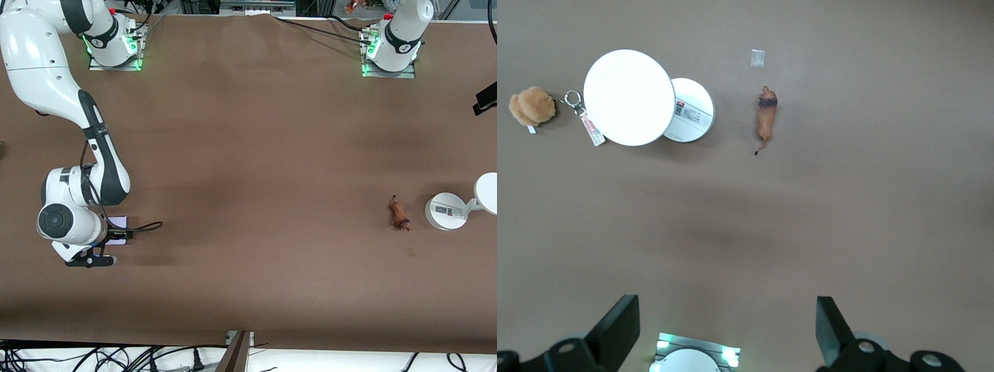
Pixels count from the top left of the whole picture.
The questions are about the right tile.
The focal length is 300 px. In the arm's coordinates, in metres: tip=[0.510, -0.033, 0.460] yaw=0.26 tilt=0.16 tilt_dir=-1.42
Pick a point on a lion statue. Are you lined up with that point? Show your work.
Lion statue: pixel (766, 116)
Spot straight below the gripper: (746, 164)
Error right in the image ≈ 0.039 m
Error up in the image ≈ 0.094 m
Image right, in the arm's axes = (cos(yaw), sin(yaw)) = (cos(0.26), sin(0.26)) = (0.966, 0.257)
Image up, in the arm's axes = (-sin(yaw), cos(yaw)) = (-0.257, 0.966)
Move = error right × image right + error up × image up = 0.039 × (0.966, 0.257) + 0.094 × (-0.257, 0.966) = (0.014, 0.101) m
New position = tip + move = (0.510, -0.033) + (0.014, 0.101) = (0.524, 0.068) m
Distance to move = √(0.014² + 0.101²) = 0.102 m
Lined up (within 0.02 m)? 0.102 ≥ 0.02, so no
